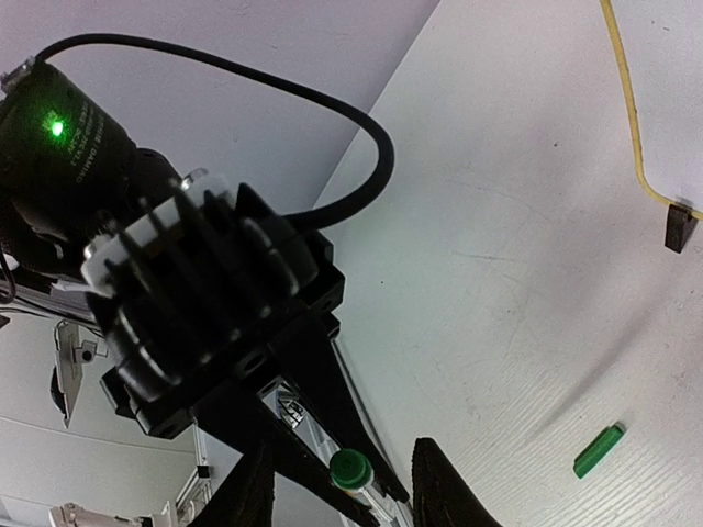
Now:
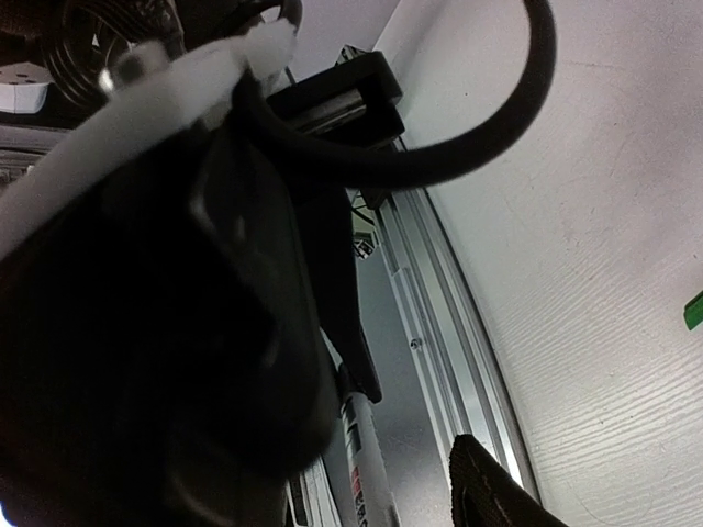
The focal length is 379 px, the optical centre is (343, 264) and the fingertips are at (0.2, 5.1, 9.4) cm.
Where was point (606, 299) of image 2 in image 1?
[507, 461]
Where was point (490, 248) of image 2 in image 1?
[405, 423]
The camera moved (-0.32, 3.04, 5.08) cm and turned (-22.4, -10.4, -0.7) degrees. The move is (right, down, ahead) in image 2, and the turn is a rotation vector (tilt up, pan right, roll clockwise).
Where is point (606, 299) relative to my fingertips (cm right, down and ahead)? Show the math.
Same point in image 1: (507, 461)
Lens distortion: too large to triangulate
Estimated depth ≈ 21.1 cm
Right of the camera ≈ 17.7 cm
Down from the camera ≈ 2.3 cm
Offset = (right, down, depth) − fingertips = (17.7, 2.3, 21.1) − (0.2, 5.1, 9.4) = (17.5, -2.8, 11.7) cm
If I closed now, would that point be between the fingertips? no
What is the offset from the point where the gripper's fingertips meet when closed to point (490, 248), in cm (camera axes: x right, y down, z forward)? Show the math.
Same point in image 1: (405, 423)
Lens distortion: too large to triangulate
Estimated depth ≈ 31.5 cm
Right of the camera ≈ 12.9 cm
Down from the camera ≈ -1.4 cm
Offset = (right, down, depth) − fingertips = (12.9, -1.4, 31.5) − (0.2, 5.1, 9.4) = (12.7, -6.5, 22.1) cm
If I closed now, would that point be between the fingertips? no
